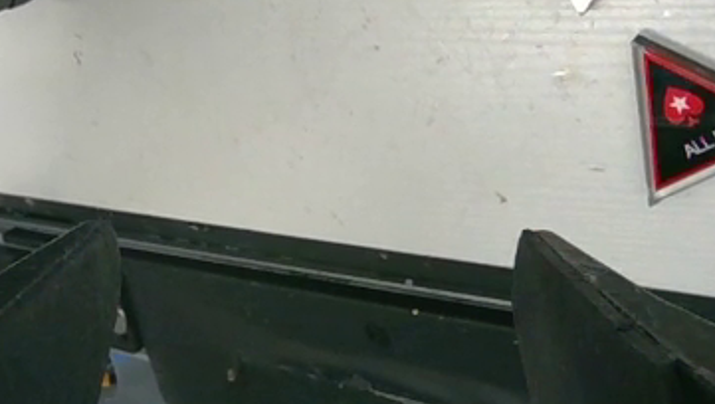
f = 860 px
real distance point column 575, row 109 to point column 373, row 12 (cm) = 10.1
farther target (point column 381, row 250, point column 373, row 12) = point column 381, row 250
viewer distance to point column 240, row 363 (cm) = 57.2
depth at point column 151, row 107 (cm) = 50.6
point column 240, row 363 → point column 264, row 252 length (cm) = 9.7
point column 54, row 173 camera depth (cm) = 59.6
